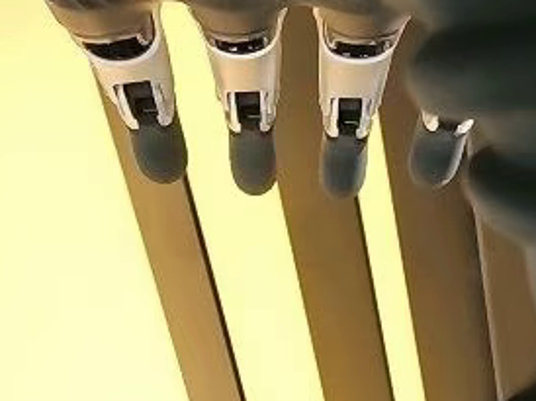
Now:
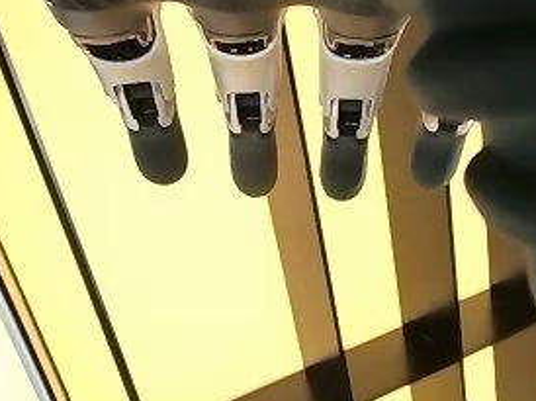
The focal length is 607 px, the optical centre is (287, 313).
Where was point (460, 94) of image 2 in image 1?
on the gripper
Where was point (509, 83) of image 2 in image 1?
on the gripper
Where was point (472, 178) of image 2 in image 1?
on the gripper
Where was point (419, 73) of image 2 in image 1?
on the gripper
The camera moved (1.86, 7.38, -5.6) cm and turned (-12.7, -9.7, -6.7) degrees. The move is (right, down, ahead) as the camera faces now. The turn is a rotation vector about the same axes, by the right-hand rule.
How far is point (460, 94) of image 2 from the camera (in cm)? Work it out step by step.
In image 1: it moves with the camera, so can't triangulate
Estimated depth: about 6.3 cm
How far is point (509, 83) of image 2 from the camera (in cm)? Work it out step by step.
In image 1: it moves with the camera, so can't triangulate
Estimated depth: about 5.8 cm
